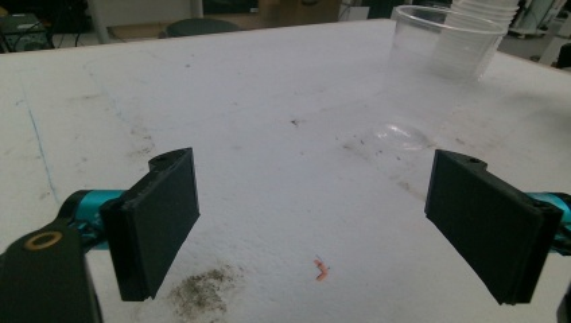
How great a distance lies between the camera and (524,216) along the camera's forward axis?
2.58 inches

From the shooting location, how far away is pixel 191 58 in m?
0.346

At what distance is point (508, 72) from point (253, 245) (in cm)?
50.8

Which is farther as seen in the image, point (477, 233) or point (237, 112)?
point (237, 112)

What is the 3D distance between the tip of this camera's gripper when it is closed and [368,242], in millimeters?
66

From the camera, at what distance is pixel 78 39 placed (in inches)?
69.28

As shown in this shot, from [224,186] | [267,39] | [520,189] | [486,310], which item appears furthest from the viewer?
[267,39]

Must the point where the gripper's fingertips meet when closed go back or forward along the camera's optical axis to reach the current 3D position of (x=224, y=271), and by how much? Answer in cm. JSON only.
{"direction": "forward", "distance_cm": 2.0}

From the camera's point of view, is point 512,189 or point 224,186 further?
point 224,186

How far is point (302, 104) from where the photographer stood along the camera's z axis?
0.922 ft

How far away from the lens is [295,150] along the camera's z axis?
0.717 ft

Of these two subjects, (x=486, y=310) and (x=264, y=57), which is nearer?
(x=486, y=310)

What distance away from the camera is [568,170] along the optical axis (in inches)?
9.45

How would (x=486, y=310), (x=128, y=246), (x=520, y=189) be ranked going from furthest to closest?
1. (x=520, y=189)
2. (x=486, y=310)
3. (x=128, y=246)

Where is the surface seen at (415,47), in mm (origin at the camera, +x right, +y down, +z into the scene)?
(93, -82, 208)

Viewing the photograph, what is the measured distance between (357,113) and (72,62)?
0.963ft

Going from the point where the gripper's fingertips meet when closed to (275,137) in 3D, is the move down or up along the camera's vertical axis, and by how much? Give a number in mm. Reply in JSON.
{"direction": "up", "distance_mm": 26}

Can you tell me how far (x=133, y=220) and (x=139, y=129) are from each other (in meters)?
0.174

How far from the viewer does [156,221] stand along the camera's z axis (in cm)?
7.4

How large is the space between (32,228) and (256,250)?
10.9cm

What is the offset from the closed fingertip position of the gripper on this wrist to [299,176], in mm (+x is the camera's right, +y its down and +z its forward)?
(0, 3, 81)

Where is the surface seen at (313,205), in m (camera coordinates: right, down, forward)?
(0.016, 0.026, 0.174)

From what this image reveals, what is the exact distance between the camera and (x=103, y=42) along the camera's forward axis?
57.76 inches

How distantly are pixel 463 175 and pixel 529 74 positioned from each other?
512mm

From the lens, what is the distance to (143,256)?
0.221 feet

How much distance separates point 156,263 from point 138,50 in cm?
34.7

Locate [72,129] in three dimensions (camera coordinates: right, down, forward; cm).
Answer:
(-15.3, -2.3, 20.7)
